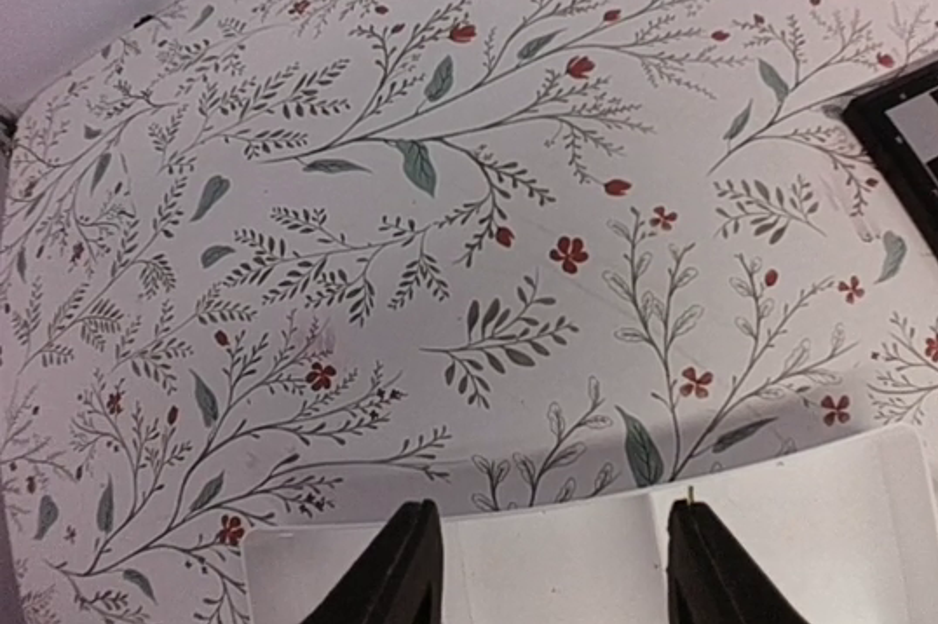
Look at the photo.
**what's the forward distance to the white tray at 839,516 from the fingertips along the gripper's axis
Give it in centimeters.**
7.1 centimeters

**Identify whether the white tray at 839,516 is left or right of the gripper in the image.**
right

